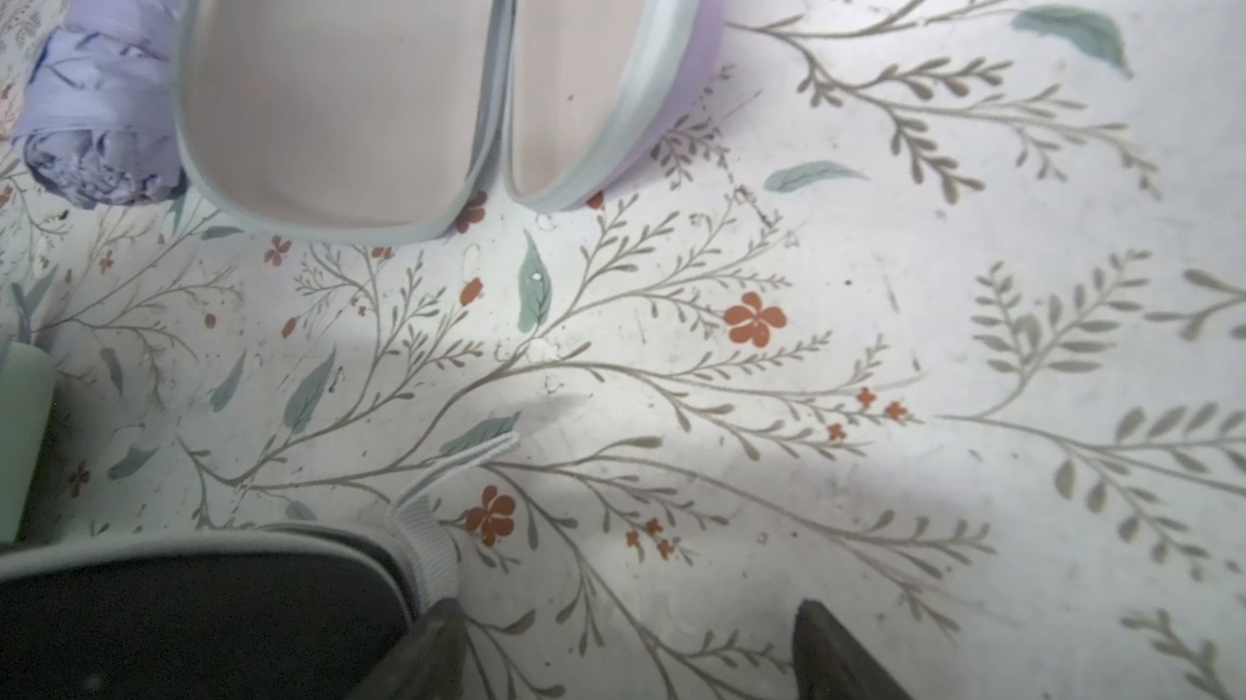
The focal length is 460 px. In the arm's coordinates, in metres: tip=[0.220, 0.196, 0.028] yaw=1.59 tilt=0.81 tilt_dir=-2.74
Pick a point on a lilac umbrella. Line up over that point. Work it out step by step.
Lilac umbrella: at (99, 111)
Where the gripper would land: (657, 611)
Offset right in the image: about -0.228 m
Offset up in the image: about 0.169 m
Image right, in the arm's axes = (cos(yaw), sin(yaw)) = (cos(1.59), sin(1.59)) = (-0.019, 1.000)
Image up, in the arm's axes = (-sin(yaw), cos(yaw)) = (-1.000, -0.019)
Move = offset right * image right + offset up * image up = -0.228 * (-0.019, 1.000) + 0.169 * (-1.000, -0.019) = (-0.165, -0.231) m
New position = tip + move = (0.220, 0.196) + (-0.165, -0.231) = (0.055, -0.035) m
Distance to move = sqrt((-0.165)^2 + (-0.231)^2) = 0.284 m
Already lined up (within 0.02 m)? 0.284 >= 0.02, so no
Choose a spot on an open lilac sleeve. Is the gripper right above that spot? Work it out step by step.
Open lilac sleeve: at (405, 95)
Where the gripper would land: (657, 611)
Offset right in the image: about -0.086 m
Offset up in the image: about 0.155 m
Image right, in the arm's axes = (cos(yaw), sin(yaw)) = (cos(1.59), sin(1.59)) = (-0.019, 1.000)
Image up, in the arm's axes = (-sin(yaw), cos(yaw)) = (-1.000, -0.019)
Move = offset right * image right + offset up * image up = -0.086 * (-0.019, 1.000) + 0.155 * (-1.000, -0.019) = (-0.153, -0.089) m
New position = tip + move = (0.220, 0.196) + (-0.153, -0.089) = (0.067, 0.107) m
Distance to move = sqrt((-0.153)^2 + (-0.089)^2) = 0.177 m
Lined up (within 0.02 m)? 0.177 >= 0.02, so no
